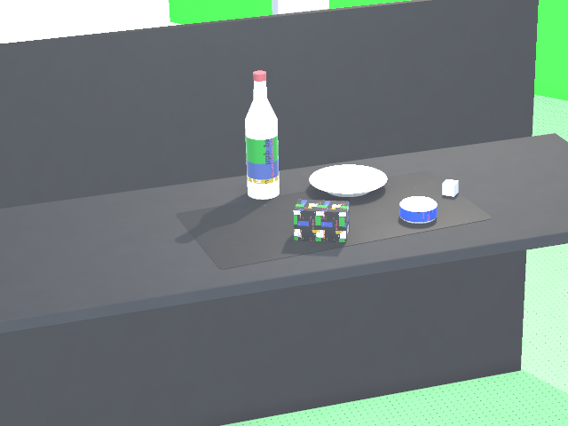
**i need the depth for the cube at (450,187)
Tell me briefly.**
Around 3.29 m.

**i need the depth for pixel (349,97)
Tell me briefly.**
Around 3.63 m.

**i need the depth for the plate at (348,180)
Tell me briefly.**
Around 3.39 m.

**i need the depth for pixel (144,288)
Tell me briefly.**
Around 2.89 m.

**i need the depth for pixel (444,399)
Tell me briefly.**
Around 3.98 m.

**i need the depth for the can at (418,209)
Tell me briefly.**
Around 3.14 m.

